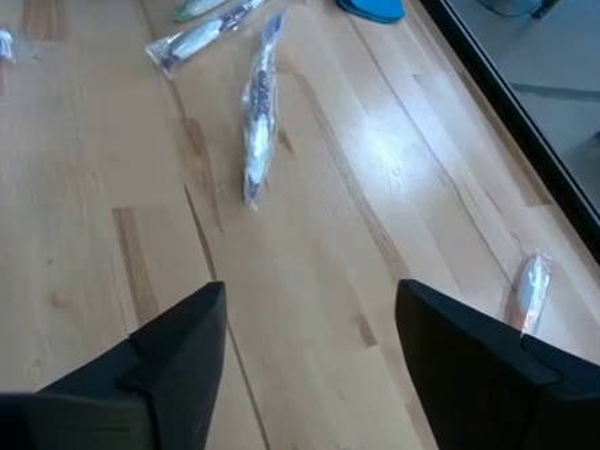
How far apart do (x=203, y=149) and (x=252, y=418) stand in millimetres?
163

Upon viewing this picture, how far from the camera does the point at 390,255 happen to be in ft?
1.00

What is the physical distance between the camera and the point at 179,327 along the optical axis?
7.8 centimetres

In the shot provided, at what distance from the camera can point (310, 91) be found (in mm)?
360

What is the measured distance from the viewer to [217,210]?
0.26 m

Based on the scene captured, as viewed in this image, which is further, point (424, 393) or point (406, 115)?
point (406, 115)

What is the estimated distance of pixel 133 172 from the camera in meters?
0.25

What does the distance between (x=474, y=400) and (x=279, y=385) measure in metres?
0.16

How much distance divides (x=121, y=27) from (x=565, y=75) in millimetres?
3285

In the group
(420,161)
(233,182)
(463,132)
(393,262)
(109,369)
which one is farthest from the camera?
(463,132)

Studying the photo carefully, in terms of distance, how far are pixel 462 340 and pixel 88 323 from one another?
0.18 m

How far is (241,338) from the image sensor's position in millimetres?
230

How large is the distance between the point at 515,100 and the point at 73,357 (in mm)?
467

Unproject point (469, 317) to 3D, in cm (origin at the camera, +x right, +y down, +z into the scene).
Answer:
(3.2, 1.7, 8.4)

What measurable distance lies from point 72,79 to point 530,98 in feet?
9.11

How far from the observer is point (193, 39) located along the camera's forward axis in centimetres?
32.2

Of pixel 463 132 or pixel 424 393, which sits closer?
pixel 424 393

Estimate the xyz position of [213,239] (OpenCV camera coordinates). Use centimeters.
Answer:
(-5.0, 0.8, 25.3)

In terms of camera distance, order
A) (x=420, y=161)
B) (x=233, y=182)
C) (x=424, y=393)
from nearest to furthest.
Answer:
(x=424, y=393)
(x=233, y=182)
(x=420, y=161)

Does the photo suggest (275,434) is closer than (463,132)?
Yes

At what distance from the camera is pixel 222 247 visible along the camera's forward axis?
253 millimetres

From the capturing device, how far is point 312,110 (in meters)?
0.35

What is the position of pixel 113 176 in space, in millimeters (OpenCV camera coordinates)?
(-106, -27, 245)
